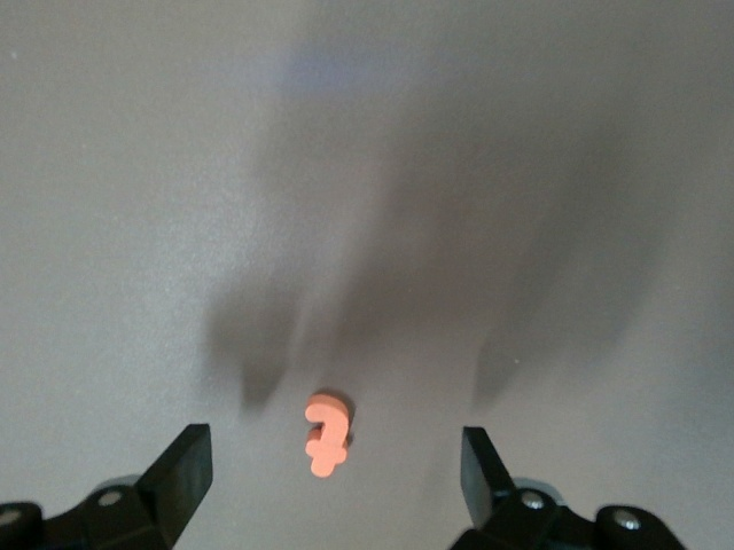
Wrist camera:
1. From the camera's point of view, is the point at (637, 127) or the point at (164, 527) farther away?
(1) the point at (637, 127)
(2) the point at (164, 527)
(1)
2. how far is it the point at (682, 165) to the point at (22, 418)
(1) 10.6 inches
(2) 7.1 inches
(1)
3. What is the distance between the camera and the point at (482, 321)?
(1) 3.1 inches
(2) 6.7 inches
(2)
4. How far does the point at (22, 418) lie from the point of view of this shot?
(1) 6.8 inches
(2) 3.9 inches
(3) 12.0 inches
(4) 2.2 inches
(1)
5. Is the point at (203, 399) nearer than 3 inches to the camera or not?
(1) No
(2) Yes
(1)
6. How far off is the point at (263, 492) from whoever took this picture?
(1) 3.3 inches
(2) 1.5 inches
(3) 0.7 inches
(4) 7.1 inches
(4)
